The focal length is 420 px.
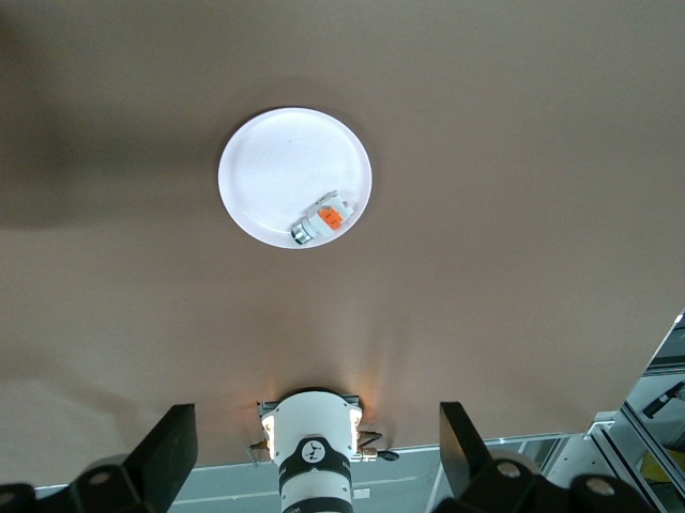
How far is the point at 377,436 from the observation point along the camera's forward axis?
0.83m

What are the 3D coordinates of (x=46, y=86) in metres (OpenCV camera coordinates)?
(-0.312, -0.180, 0.429)

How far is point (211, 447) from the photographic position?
827 millimetres

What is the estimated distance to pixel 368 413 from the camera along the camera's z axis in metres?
0.82

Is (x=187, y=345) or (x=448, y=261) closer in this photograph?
(x=448, y=261)

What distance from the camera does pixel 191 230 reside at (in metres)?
0.54

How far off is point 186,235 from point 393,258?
28.7 centimetres

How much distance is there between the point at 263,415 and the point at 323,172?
0.49m

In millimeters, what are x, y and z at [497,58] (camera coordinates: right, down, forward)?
(171, -225, 460)

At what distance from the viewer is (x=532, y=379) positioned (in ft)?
2.66

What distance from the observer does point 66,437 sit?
2.498ft

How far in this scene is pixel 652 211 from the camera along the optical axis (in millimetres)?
605

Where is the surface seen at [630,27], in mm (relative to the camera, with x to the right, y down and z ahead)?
(318, -257, 457)

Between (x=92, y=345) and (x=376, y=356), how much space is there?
45.6 centimetres

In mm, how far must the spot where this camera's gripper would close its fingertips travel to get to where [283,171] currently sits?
388

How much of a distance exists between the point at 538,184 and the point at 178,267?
508mm

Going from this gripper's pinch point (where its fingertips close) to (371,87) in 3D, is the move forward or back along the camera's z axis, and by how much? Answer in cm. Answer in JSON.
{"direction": "forward", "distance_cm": 30.1}

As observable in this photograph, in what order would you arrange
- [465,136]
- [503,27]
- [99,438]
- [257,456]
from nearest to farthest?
[503,27], [465,136], [99,438], [257,456]

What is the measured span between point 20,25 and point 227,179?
23.7 centimetres

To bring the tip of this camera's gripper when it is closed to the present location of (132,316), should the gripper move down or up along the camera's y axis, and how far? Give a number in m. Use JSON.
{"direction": "down", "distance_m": 0.028}

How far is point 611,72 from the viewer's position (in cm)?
48.3

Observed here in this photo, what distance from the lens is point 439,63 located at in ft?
1.50

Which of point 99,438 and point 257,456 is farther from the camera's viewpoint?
point 257,456

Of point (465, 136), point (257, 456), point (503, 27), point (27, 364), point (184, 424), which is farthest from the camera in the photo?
point (257, 456)

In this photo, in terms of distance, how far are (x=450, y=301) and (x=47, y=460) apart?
2.690ft

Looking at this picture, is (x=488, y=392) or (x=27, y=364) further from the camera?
(x=488, y=392)

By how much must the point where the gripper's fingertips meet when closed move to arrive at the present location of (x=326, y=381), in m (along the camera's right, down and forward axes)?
(-0.021, 0.162, 0.581)
